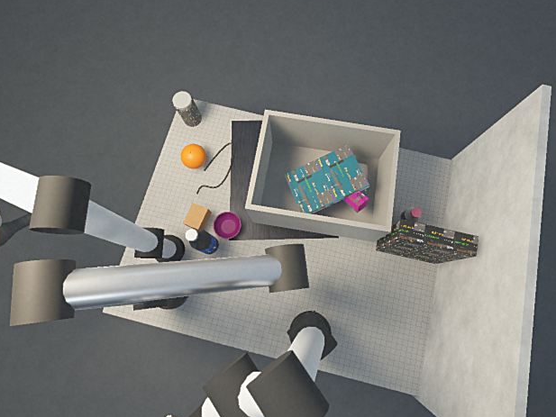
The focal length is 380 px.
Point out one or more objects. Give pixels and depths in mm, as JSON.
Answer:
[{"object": "box", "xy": [197, 217], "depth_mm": 1215}, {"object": "jar", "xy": [186, 109], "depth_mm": 1219}]

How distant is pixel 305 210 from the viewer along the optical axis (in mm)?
1166

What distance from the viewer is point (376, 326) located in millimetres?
1184

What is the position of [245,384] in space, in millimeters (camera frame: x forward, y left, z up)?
(675, 54, -299)

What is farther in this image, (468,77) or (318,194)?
(468,77)

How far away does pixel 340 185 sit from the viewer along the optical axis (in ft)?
3.79

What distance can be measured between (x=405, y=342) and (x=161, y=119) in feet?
5.24

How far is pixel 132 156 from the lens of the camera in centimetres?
200.1

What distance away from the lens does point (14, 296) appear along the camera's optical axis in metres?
0.61

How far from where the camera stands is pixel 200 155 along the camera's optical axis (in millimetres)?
1250

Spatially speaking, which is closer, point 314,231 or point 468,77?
point 314,231

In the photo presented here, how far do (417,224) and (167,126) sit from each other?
1.50 m

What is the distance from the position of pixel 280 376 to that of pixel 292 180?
68.4cm

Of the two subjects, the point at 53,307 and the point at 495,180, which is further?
the point at 495,180

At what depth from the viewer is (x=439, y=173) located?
1276 mm

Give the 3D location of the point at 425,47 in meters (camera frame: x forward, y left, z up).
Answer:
(2.078, -0.840, 0.917)

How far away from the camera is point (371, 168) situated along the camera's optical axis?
4.211 feet

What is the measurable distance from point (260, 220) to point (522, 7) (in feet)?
7.01
